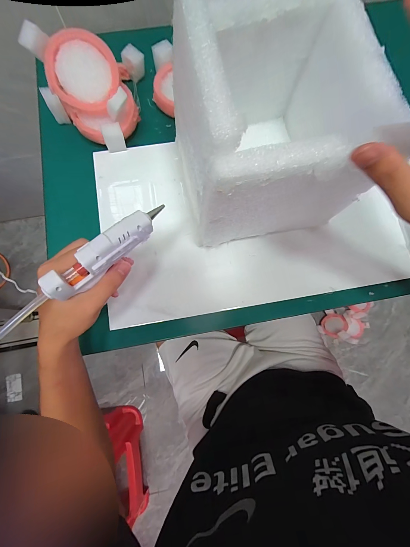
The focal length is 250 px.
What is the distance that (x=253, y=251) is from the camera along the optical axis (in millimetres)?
399

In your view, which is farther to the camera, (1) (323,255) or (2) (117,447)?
(2) (117,447)

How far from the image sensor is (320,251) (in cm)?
41.1

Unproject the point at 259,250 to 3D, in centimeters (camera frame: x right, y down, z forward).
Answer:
(8.8, -3.7, 40.1)

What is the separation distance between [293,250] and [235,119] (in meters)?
0.272

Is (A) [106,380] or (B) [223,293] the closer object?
(B) [223,293]

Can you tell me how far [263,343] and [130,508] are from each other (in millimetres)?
829

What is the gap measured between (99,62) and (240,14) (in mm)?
220

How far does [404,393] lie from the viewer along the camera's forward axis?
1.135 metres

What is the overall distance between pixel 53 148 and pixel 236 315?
42.6 centimetres

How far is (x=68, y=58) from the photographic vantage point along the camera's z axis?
0.348 metres

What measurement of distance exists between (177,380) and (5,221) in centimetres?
127.9

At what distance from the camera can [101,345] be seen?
36.6 centimetres

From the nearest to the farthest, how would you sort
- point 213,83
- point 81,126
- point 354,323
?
point 213,83
point 81,126
point 354,323

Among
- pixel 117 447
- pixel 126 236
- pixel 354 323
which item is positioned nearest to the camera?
pixel 126 236

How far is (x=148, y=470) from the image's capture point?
3.417ft

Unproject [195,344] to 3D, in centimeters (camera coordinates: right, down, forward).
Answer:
(-1.9, 14.4, 50.4)

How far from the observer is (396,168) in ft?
0.507

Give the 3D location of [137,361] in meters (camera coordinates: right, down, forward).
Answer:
(-0.301, 0.392, 1.100)

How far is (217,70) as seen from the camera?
0.601 ft

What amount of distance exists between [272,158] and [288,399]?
399mm

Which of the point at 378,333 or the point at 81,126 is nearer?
the point at 81,126

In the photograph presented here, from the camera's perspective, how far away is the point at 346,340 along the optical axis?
110.1cm
